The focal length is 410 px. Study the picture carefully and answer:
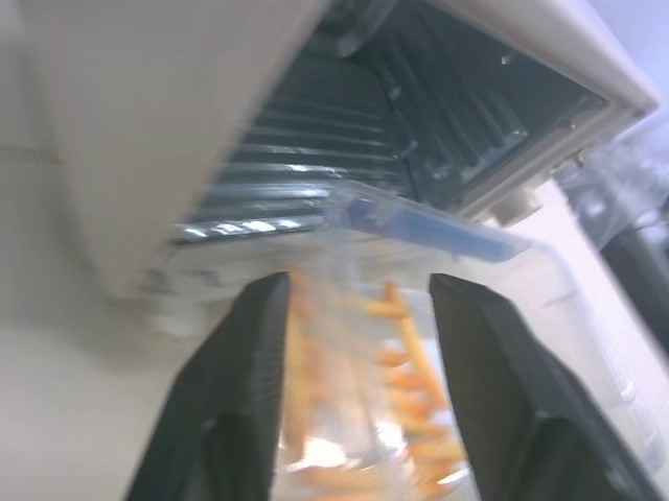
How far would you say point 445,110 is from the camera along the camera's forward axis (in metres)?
0.334

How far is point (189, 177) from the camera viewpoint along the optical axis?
0.116m

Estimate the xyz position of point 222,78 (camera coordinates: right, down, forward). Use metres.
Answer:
(-0.027, -0.042, 0.100)

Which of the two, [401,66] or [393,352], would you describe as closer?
[393,352]

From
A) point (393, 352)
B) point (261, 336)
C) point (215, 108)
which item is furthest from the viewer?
point (393, 352)

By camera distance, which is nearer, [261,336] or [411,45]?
[261,336]

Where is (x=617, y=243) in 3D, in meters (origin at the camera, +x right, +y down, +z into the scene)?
(0.452, -0.013, 0.650)

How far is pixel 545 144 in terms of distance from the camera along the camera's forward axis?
276mm

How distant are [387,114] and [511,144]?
0.359 ft

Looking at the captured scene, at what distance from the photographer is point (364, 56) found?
1.233 feet

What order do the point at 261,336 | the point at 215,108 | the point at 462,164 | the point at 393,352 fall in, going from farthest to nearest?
1. the point at 462,164
2. the point at 393,352
3. the point at 215,108
4. the point at 261,336

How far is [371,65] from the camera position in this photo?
375 mm

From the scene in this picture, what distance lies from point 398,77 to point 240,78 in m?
0.298

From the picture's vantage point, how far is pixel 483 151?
313 mm

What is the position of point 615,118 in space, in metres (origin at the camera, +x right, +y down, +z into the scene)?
(0.167, -0.079, 0.241)

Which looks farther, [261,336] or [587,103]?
[587,103]

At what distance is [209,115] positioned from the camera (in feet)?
0.344

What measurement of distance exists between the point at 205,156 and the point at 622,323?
1.940 ft

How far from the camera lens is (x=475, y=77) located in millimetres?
314

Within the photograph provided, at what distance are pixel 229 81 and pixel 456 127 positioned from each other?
26.7 cm

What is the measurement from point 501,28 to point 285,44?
10.1cm

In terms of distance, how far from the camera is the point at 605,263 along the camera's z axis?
1.980 feet

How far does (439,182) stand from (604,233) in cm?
46.1
